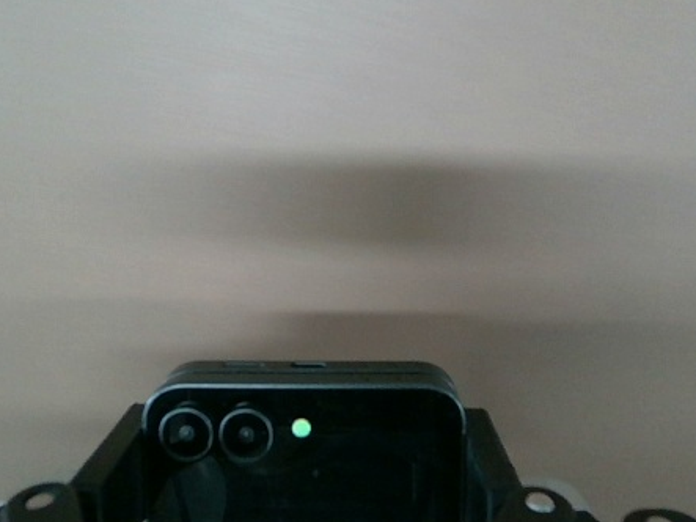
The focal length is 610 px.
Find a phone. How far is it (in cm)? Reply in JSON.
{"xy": [302, 466], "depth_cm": 13.3}
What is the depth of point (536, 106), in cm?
21.1
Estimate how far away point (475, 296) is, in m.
0.223
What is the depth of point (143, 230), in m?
0.221
